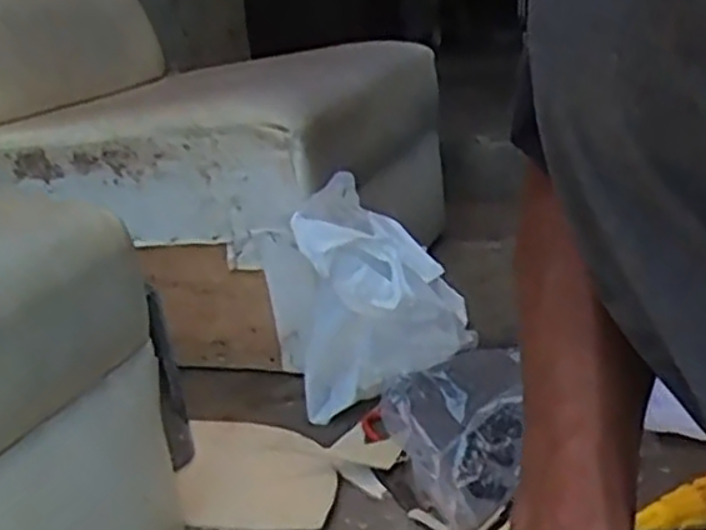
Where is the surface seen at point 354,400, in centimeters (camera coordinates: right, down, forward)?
(0.1, 13.1, 79.4)

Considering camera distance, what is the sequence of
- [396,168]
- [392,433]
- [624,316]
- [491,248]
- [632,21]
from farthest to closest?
1. [491,248]
2. [396,168]
3. [392,433]
4. [624,316]
5. [632,21]

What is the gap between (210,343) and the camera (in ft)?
3.130

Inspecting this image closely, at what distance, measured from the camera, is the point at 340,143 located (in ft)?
3.003

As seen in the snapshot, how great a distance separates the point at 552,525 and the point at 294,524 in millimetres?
367

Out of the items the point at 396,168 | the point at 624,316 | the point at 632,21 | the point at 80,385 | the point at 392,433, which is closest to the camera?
the point at 632,21

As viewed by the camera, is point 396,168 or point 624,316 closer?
point 624,316

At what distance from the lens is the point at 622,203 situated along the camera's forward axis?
0.937 ft

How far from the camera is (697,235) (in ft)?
0.926

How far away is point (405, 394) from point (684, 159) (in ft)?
1.571

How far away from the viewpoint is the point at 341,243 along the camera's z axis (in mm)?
699

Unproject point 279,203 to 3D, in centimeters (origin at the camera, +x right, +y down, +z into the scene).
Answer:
(-7.6, -6.4, 84.8)

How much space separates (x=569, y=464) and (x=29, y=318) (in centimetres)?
31.5

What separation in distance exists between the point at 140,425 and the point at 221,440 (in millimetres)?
189

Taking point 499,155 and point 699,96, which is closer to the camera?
point 699,96

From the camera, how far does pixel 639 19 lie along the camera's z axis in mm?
257

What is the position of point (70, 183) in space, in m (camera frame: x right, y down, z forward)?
(-0.323, -0.094, 0.940)

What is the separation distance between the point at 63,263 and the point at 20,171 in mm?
515

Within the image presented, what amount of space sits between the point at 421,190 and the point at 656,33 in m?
0.977

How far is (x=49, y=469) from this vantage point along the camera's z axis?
51.0 cm

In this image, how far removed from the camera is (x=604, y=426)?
0.340m

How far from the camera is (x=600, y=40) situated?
26.7cm

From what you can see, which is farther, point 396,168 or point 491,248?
point 491,248
